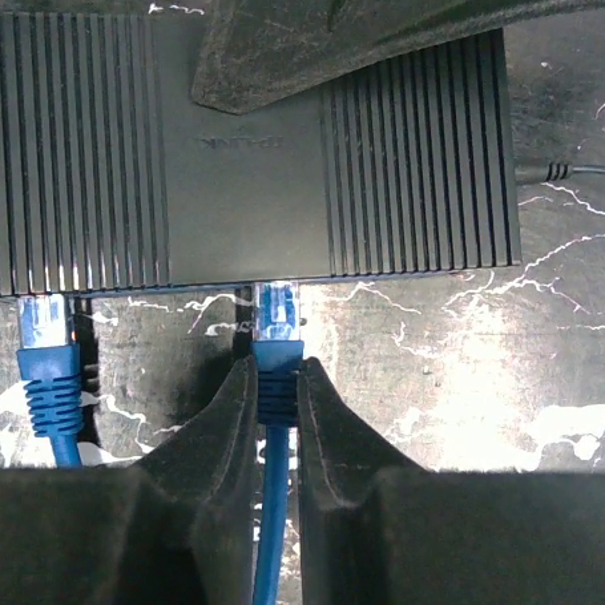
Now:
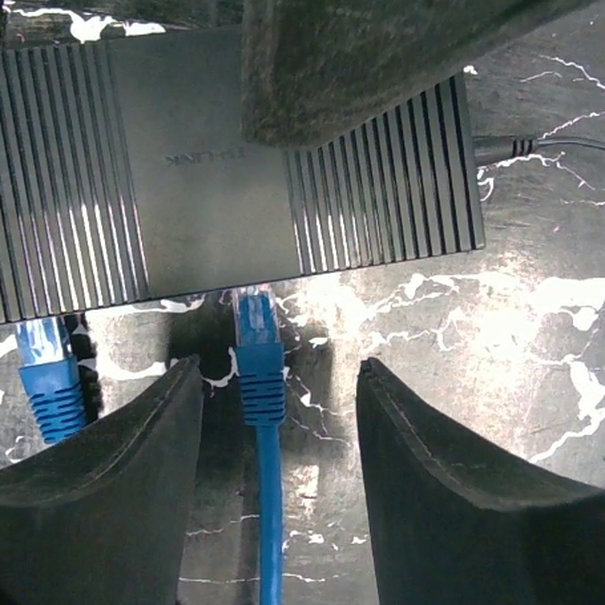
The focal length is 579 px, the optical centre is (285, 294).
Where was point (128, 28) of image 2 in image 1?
hidden
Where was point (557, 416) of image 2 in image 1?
hidden
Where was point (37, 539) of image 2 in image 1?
on the gripper
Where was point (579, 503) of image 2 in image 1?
on the gripper
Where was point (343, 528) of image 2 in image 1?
out of view
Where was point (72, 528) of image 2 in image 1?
on the gripper
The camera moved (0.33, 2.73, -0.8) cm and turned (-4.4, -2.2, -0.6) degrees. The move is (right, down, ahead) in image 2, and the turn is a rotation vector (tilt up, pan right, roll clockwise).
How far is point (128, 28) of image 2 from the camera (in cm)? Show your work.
Same point in image 1: hidden, so can't triangulate
Estimated depth: about 16.5 cm
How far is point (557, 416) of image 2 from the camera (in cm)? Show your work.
Same point in image 1: hidden, so can't triangulate
Estimated depth: about 18.8 cm
